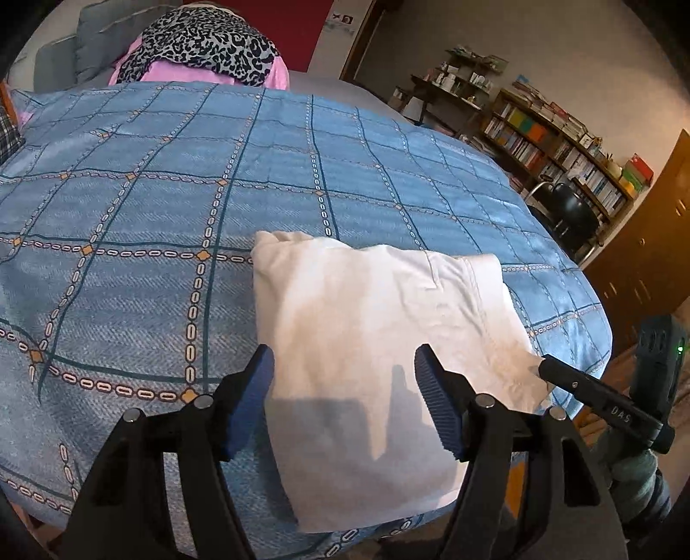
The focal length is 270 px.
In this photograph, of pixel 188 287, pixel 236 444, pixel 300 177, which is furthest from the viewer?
pixel 300 177

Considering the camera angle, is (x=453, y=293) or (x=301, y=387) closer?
(x=301, y=387)

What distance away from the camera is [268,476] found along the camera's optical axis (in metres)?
0.129

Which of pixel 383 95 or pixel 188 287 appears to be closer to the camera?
pixel 188 287

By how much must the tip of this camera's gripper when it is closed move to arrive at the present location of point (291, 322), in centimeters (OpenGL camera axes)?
(-3.2, 0.9, -3.1)

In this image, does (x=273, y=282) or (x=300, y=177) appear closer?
(x=273, y=282)

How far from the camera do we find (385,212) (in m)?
0.379

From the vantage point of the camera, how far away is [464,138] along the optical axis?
2.354 meters

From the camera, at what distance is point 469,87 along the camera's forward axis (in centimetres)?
229.3

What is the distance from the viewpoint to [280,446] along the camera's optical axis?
126 mm

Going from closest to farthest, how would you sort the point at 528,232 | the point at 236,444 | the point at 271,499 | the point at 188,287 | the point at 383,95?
1. the point at 236,444
2. the point at 271,499
3. the point at 188,287
4. the point at 528,232
5. the point at 383,95

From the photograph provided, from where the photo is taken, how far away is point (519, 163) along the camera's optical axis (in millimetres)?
1900

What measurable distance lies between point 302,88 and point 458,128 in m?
2.018

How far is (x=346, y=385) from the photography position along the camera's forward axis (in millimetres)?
146

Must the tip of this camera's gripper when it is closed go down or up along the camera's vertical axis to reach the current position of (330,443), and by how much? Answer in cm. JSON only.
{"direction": "down", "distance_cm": 5.4}

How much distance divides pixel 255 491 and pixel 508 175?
109.36 inches

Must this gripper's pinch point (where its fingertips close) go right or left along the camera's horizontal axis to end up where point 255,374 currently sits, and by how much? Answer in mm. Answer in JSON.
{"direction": "left", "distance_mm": 33}

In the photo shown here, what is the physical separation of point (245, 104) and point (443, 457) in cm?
68.5

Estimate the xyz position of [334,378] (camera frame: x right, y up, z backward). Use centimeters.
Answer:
(-0.5, -5.6, -14.8)

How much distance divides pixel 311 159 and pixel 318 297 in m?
0.322

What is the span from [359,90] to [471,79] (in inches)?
56.90

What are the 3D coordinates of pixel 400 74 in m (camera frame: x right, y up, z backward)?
(0.877, 3.152, -3.040)

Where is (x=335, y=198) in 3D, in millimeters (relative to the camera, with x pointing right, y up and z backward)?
(-10, 116, -355)

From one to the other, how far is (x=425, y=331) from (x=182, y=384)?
17.9 cm

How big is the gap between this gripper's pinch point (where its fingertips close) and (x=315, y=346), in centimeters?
3.2

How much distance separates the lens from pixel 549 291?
15.35 inches

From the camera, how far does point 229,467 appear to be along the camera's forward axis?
124 millimetres
